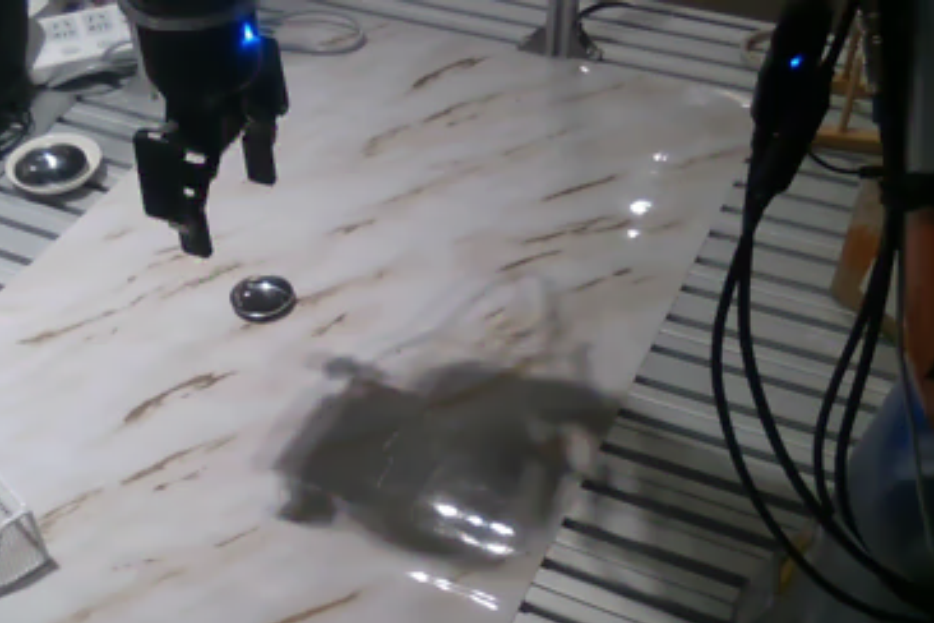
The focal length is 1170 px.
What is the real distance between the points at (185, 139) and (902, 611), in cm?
53.4
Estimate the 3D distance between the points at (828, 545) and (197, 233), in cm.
45.5
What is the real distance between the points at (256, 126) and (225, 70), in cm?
8.7
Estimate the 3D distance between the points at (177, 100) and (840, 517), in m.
0.482
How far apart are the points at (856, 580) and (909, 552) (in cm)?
3.9
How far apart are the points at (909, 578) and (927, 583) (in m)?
0.010
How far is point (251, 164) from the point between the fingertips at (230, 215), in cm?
4.5
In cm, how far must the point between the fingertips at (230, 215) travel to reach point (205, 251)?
4.8
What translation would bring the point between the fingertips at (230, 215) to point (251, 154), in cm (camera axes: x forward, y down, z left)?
0.7, -4.6, -1.4
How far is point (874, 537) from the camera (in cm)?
68.3
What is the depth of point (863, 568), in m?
0.690
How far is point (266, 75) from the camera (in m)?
0.819
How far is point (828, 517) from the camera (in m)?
0.711
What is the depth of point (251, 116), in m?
0.801
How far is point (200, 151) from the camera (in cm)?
77.7
